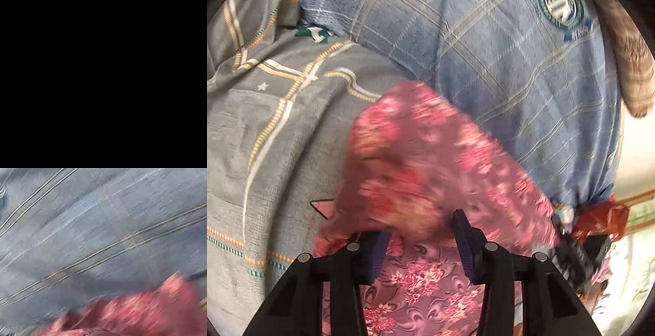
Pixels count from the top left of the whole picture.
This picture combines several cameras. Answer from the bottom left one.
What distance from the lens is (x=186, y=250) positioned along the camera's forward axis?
0.220 meters

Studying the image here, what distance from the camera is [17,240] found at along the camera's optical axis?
31.7 cm

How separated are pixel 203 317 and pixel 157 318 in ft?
0.189

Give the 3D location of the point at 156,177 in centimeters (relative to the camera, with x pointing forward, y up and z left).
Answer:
(20.4, 9.8, -6.7)

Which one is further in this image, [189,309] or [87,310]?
[87,310]

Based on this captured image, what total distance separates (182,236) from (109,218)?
10.2cm

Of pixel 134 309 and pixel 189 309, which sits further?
pixel 134 309

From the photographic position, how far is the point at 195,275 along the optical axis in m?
0.226

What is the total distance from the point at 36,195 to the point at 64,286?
0.171m

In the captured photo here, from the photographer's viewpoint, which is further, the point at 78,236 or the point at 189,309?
the point at 78,236

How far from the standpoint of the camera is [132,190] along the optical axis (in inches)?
8.76

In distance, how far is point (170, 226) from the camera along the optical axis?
219 millimetres

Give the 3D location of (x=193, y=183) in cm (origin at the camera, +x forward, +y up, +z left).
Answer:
(18.8, 9.1, -11.1)

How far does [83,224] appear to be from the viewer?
0.263m

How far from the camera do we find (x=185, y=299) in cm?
18.4

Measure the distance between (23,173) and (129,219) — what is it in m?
0.198

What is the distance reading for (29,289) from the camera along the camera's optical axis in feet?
1.126
